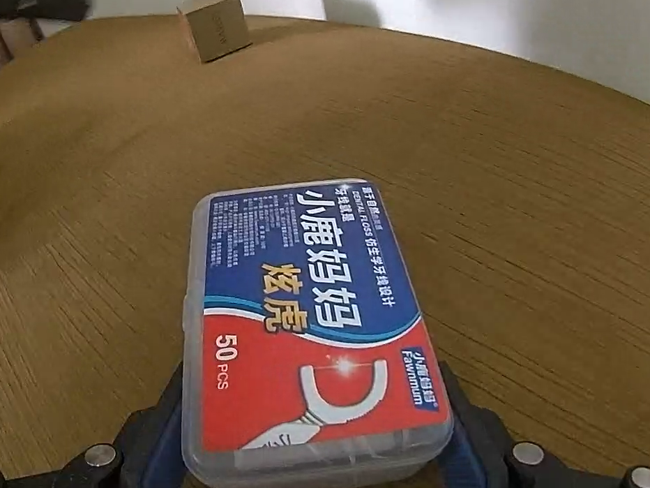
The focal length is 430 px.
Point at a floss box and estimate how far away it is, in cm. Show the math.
Location: (312, 338)
Opposite edges: (184, 352), (425, 325)
Span in pixels = √((425 - 184)² + (352 - 325)²) = 243 px
Actual span ≈ 5.9 cm
Distance from the camera = focal length × actual span / span in pixels = 430 × 5.9 / 243 = 10.4 cm
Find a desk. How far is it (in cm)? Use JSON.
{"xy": [595, 275], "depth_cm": 14.0}
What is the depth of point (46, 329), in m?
0.169
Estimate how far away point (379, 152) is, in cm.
20.3
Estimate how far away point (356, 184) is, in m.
0.135
